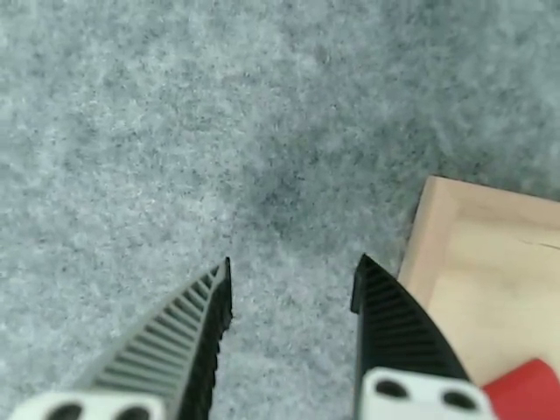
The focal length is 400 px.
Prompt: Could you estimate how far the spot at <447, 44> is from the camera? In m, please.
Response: Roughly 0.125 meters

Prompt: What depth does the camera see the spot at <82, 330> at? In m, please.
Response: Roughly 0.143 meters

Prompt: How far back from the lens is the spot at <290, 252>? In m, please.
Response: Roughly 0.138 meters

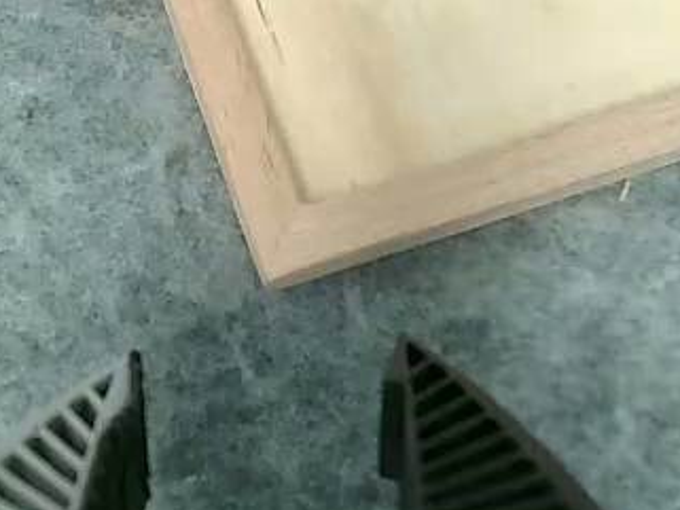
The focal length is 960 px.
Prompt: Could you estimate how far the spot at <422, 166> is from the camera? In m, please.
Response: Roughly 0.170 meters

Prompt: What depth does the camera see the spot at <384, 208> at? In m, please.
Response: Roughly 0.160 meters

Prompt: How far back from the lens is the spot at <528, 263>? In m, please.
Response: Roughly 0.167 meters

